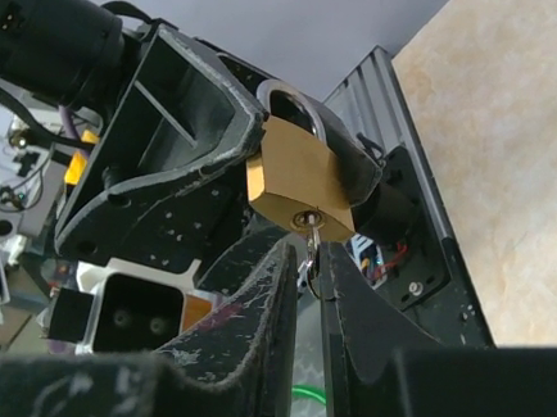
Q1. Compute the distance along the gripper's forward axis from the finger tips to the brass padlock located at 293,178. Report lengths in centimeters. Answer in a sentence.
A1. The fingertips would come level with the brass padlock located at 293,178 after a forward move of 1.9 centimeters.

